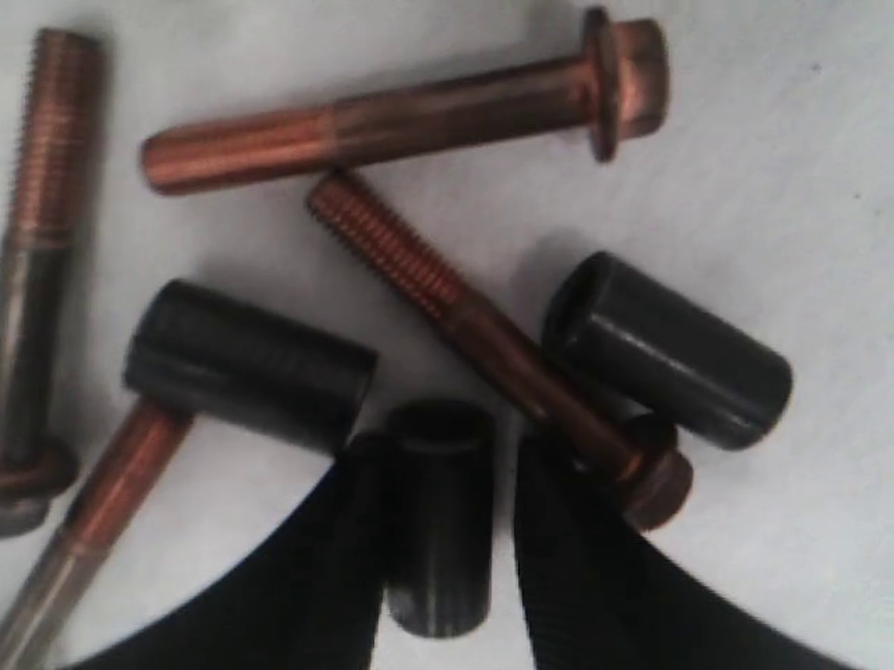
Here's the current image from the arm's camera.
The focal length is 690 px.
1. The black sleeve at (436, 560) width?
0.015 m
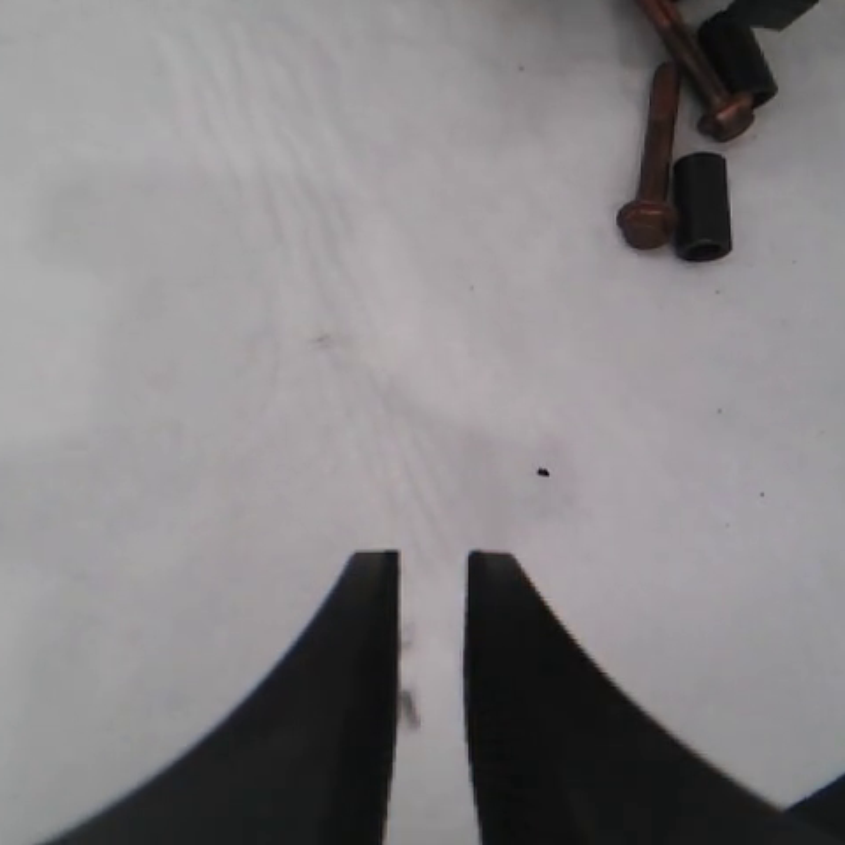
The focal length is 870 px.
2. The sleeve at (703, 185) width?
0.018 m
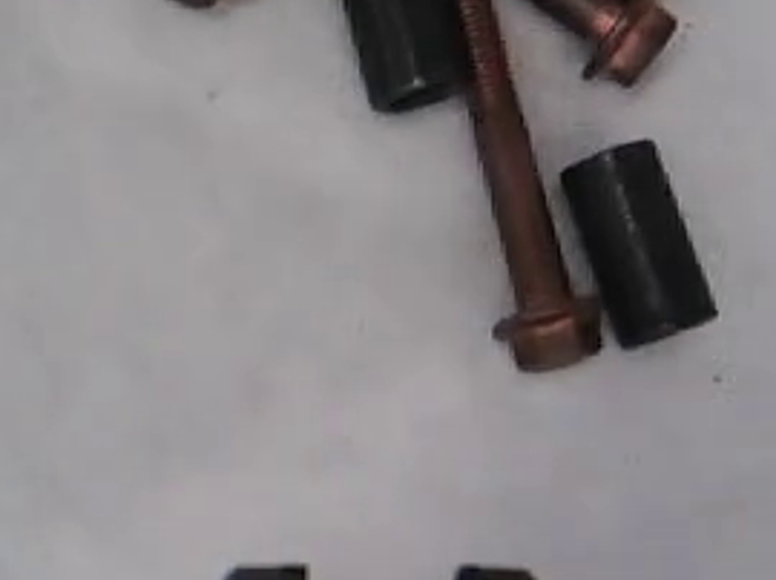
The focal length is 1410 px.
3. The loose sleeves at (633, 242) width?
0.018 m
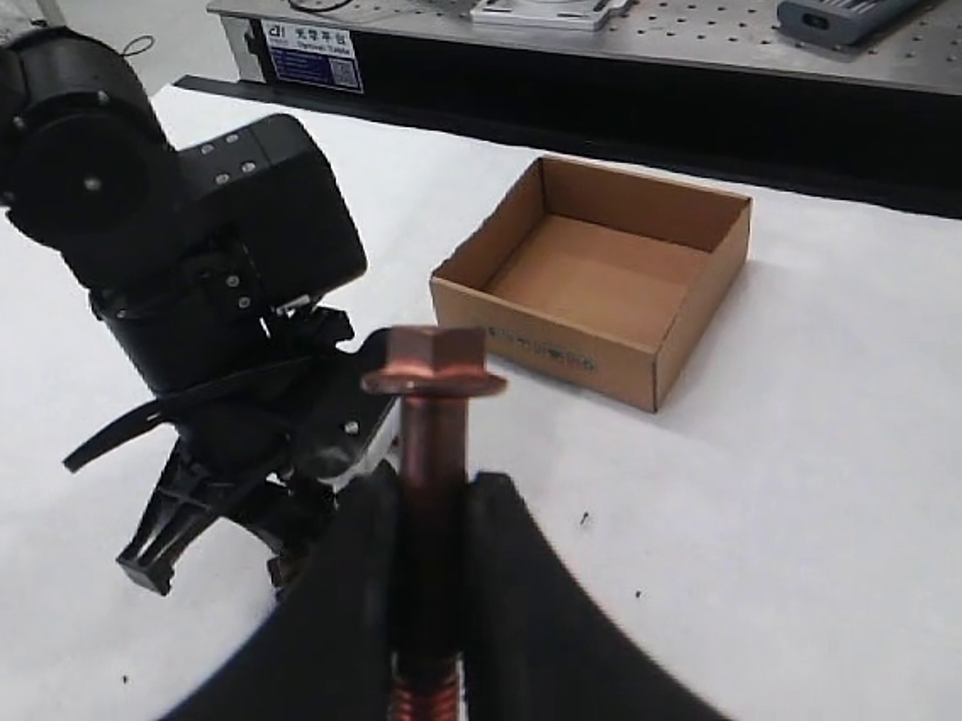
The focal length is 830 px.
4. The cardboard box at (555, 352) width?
0.163 m
